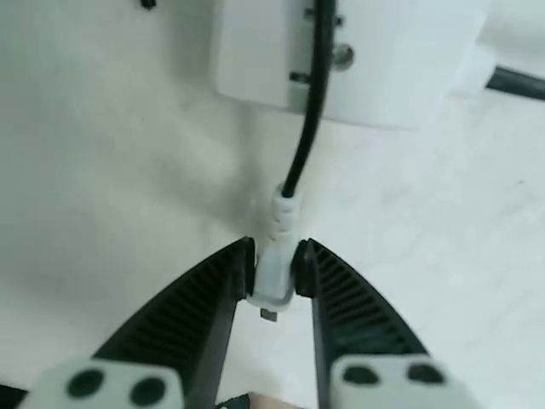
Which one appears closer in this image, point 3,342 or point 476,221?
point 476,221

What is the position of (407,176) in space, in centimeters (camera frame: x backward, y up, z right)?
(-11.4, 0.8, 3.7)

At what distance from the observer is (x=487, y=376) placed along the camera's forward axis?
6.84 inches

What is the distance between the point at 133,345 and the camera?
0.085 m

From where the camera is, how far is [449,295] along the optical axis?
0.143m

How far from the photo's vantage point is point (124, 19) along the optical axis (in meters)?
0.090

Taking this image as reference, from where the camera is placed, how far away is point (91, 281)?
14.3cm

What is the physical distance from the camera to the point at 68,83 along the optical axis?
9.9 centimetres

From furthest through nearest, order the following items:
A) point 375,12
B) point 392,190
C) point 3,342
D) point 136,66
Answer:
point 3,342, point 392,190, point 136,66, point 375,12

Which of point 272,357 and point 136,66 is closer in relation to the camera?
point 136,66

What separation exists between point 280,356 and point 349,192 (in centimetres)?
8.9

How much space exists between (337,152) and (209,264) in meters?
0.049

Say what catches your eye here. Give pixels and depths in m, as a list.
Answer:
- small white plug [274, 271]: 0.122 m
- white block [375, 60]: 0.074 m

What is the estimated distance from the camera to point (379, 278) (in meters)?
0.139

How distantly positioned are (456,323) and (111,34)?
0.153 meters

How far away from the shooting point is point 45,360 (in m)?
0.175

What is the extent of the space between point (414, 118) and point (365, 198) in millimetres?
41

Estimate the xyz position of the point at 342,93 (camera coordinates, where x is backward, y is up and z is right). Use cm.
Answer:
(-7.8, 2.3, 1.2)
